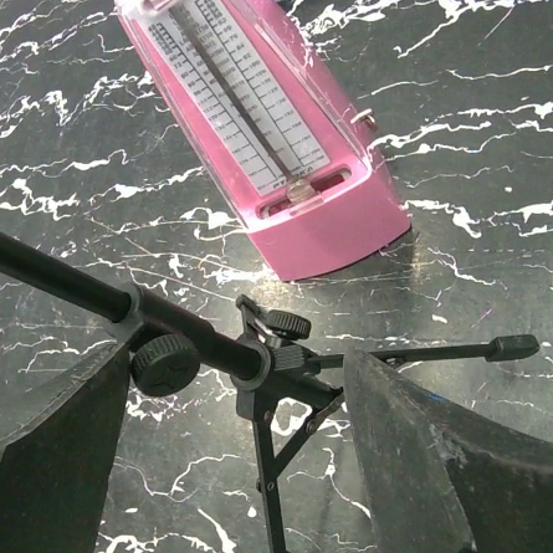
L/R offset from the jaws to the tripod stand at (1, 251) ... Left 64 millimeters.
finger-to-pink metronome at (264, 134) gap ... 133 millimeters.
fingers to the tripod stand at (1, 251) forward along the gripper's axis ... 13 millimeters.
